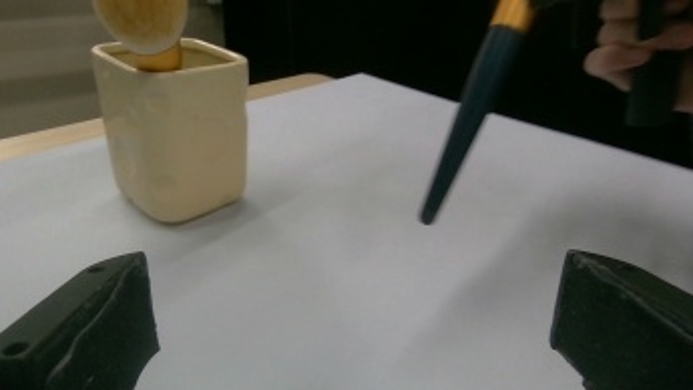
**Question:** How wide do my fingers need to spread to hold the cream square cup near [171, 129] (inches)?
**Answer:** Around 3.7 inches, I'd say.

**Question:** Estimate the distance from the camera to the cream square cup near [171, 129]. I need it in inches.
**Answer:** It's 10.6 inches away.

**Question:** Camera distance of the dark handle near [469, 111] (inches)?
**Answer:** Approximately 8.1 inches.

